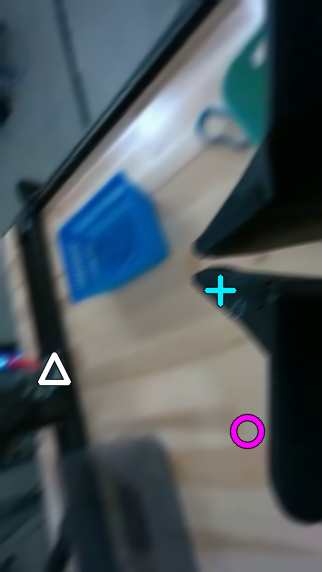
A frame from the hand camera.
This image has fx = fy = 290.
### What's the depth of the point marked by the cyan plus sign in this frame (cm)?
8.1 cm

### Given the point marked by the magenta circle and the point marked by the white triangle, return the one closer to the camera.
The point marked by the magenta circle

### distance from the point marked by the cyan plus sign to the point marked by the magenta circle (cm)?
26.6 cm

